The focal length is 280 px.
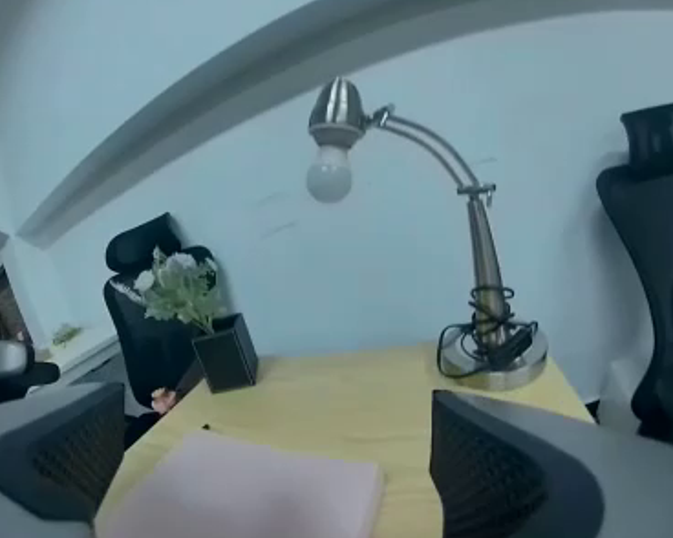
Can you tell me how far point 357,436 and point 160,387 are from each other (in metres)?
0.84

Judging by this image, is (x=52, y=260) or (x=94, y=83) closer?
(x=94, y=83)

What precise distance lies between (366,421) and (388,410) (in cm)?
3.3

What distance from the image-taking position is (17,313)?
1.44 meters

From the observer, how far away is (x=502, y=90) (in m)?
0.62

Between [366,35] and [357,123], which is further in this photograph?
[366,35]

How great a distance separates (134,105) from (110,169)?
1.346 feet

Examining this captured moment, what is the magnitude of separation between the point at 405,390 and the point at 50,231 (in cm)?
190.5

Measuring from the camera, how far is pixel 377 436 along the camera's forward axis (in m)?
0.31

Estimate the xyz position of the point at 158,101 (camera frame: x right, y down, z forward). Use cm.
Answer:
(-51.8, -51.8, 64.1)

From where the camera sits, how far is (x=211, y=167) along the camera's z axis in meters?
0.81

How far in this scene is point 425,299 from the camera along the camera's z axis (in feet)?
2.69

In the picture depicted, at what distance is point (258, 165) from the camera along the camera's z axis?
785 millimetres

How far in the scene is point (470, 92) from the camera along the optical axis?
64.1 centimetres

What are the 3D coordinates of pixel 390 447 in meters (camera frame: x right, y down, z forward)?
(0.067, 0.198, 0.287)

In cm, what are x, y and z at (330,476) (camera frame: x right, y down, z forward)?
(0.2, 18.3, 21.6)

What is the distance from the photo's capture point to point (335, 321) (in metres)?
0.89

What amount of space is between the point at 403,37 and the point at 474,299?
0.69m

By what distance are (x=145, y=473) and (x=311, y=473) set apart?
24.9 centimetres

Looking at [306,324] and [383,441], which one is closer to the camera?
[383,441]

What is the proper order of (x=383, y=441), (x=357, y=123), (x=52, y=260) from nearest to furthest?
(x=357, y=123), (x=383, y=441), (x=52, y=260)

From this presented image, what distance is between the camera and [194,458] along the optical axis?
24.7cm

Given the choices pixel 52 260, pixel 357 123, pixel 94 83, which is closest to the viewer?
pixel 357 123
